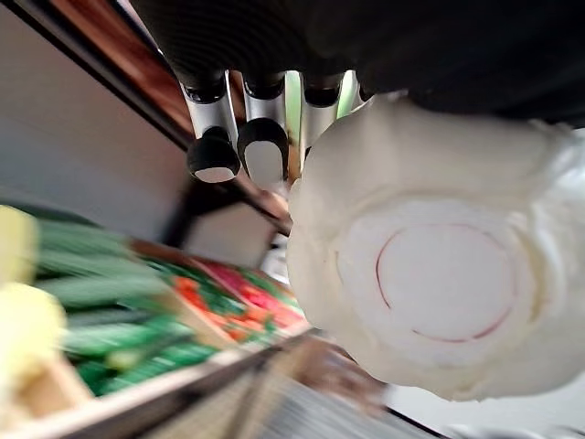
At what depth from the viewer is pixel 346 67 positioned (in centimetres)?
7.0

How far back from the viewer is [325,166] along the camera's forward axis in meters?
0.08

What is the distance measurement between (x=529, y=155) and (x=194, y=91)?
10.5 cm

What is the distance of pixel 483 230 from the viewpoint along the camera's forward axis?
0.07 metres

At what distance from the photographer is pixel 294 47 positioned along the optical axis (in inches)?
2.55

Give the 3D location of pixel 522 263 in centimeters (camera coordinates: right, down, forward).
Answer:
(5.2, 0.8, 6.4)

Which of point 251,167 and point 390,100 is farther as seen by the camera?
point 251,167

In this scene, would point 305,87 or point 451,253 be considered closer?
point 451,253

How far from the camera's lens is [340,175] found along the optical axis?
0.253 ft

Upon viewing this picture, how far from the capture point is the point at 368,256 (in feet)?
0.25

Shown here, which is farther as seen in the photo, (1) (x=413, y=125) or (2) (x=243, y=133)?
(2) (x=243, y=133)

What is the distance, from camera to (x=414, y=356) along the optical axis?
8.1 centimetres

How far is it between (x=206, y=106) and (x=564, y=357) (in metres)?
0.14

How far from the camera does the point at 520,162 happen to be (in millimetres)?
60

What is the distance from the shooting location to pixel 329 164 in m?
0.08

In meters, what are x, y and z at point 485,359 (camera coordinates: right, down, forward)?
(0.050, 0.036, 0.075)

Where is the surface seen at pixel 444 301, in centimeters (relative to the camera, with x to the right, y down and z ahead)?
(3.8, 1.9, 7.2)

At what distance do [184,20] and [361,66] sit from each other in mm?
41

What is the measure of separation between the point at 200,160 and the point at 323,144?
5.8cm
